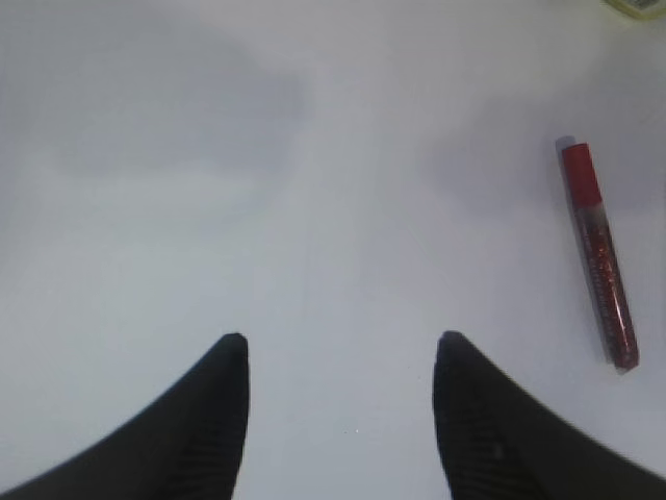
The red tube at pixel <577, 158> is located 20.6 cm from the end effector's fingertips.
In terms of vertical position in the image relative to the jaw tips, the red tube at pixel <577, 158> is further up.
